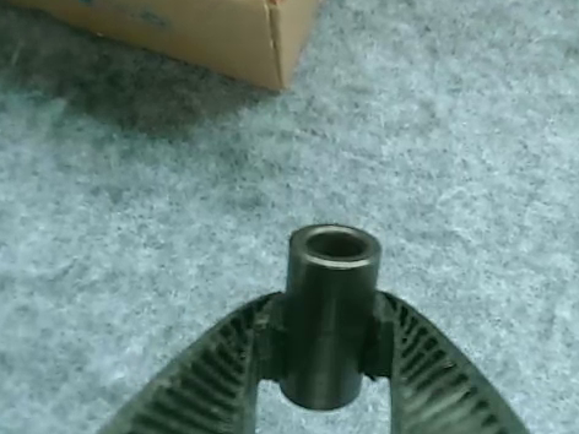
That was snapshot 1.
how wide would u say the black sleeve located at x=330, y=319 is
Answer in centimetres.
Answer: Roughly 1.9 cm.
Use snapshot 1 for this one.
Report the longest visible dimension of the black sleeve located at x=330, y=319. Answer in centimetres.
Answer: Roughly 3.9 cm.
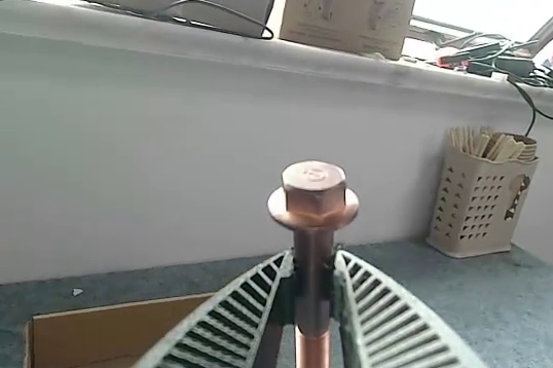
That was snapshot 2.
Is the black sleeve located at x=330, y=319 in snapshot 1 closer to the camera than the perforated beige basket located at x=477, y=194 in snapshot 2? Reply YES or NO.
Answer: YES.
